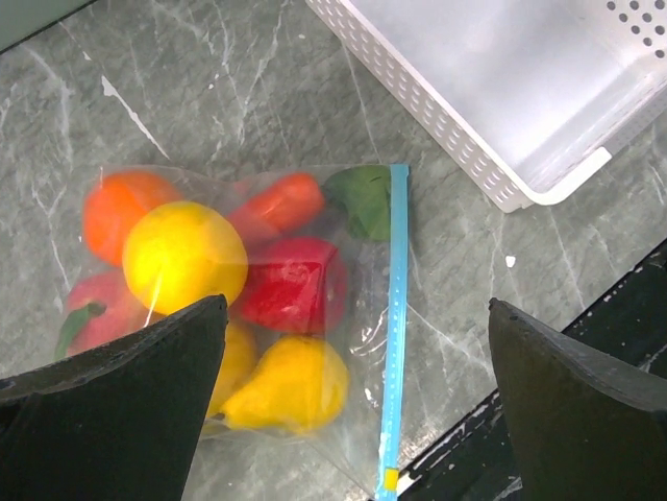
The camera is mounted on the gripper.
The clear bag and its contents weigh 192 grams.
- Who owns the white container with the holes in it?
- I can't tell from the photo who owns it.
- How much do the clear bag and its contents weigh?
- 192 grams
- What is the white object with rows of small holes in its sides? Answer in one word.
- Basket
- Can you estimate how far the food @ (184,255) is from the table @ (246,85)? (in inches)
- About 7.8 inches
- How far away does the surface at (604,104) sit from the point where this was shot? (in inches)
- About 14.9 inches
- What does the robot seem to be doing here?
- It seems to be handling a clear zip bag filled with colourful fruit and vegetable items.
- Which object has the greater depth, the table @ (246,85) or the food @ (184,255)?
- The table
